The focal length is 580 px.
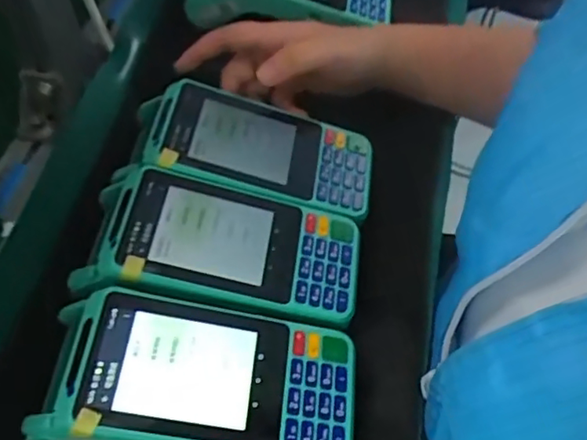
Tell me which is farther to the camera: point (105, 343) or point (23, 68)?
point (23, 68)

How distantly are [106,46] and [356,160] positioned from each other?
24.7 centimetres

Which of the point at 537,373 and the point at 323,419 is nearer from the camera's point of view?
the point at 537,373

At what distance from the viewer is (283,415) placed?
30.1 cm

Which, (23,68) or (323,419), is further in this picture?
(23,68)

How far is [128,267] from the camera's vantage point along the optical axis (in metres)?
0.322

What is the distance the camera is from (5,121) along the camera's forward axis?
0.477 meters

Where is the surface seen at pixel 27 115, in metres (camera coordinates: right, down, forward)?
(-0.216, -0.085, 0.474)

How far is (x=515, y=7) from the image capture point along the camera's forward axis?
1096mm

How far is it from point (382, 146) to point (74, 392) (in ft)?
0.860

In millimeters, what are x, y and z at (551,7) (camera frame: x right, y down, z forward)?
(501, -413, 1134)

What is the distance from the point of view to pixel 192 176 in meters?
0.362

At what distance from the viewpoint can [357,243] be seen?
1.216 feet

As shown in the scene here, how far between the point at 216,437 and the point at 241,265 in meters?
0.096

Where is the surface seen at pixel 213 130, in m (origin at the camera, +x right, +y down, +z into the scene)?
(-0.053, -0.060, 0.391)

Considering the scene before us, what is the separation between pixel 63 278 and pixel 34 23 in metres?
0.233

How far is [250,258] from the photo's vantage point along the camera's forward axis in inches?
13.49

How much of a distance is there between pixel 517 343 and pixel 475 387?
30 mm

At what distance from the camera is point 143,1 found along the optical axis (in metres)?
0.618

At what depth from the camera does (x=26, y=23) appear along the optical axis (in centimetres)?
42.4

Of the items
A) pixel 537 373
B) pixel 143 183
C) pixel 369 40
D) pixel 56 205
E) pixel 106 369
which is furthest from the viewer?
pixel 56 205

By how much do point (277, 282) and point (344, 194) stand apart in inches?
3.38

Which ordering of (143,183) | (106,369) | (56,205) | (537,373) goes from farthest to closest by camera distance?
(56,205) → (143,183) → (106,369) → (537,373)
